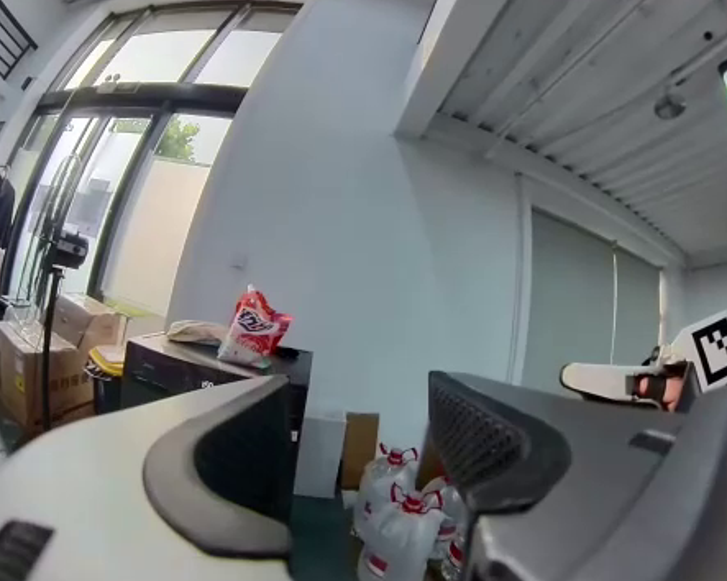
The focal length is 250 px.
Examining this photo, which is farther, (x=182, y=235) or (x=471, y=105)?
(x=182, y=235)

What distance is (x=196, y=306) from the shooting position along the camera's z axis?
53.09 inches

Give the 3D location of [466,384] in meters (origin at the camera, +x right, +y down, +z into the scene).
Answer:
(0.036, 0.034, 0.083)

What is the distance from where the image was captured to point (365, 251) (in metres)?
1.526

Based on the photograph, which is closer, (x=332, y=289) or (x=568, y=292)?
(x=332, y=289)

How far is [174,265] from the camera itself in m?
1.610

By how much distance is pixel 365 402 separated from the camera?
147.7 cm

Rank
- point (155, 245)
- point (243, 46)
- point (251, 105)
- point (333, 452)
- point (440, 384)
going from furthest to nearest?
point (243, 46) > point (155, 245) > point (251, 105) > point (333, 452) > point (440, 384)

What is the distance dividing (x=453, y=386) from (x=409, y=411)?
1.632 meters

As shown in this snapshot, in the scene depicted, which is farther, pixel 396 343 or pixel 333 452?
pixel 396 343

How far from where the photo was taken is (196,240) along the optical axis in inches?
53.49

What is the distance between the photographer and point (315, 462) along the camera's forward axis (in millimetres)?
1207

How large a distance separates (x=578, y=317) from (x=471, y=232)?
62.28 inches

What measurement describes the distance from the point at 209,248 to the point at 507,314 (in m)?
2.110

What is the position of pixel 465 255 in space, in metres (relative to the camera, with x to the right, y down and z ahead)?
(0.721, -0.242, 1.663)

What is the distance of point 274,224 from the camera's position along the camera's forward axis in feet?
4.742

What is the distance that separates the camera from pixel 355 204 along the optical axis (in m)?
1.527

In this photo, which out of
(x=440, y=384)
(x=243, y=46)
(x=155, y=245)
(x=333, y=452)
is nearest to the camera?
(x=440, y=384)

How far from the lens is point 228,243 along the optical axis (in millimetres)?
1396

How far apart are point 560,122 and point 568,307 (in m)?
1.681

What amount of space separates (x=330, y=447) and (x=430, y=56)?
212.4 centimetres

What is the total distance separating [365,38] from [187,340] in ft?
8.855

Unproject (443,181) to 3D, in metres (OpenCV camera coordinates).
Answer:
(0.595, -0.797, 1.660)
